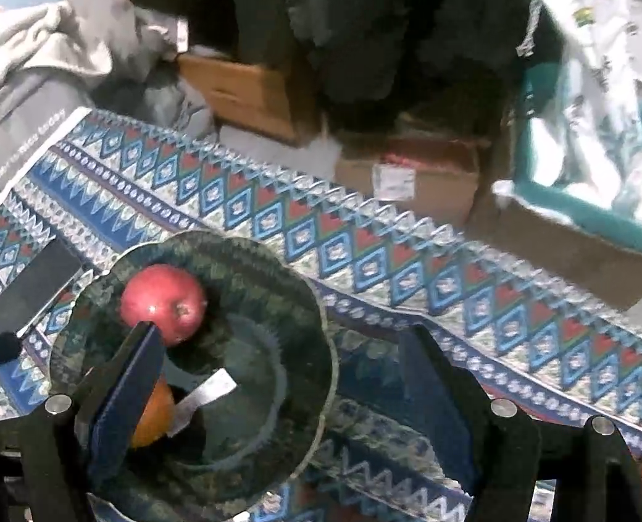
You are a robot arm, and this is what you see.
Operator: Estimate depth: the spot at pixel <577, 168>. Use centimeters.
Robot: roughly 41.9 cm
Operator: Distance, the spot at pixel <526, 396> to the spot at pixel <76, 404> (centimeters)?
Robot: roughly 30.7 cm
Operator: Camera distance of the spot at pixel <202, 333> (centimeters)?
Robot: roughly 32.2 cm
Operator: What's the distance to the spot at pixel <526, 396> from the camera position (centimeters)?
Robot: roughly 26.5 cm
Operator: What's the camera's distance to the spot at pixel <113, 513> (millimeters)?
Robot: roughly 229 mm
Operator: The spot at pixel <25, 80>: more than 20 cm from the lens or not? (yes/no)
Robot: yes
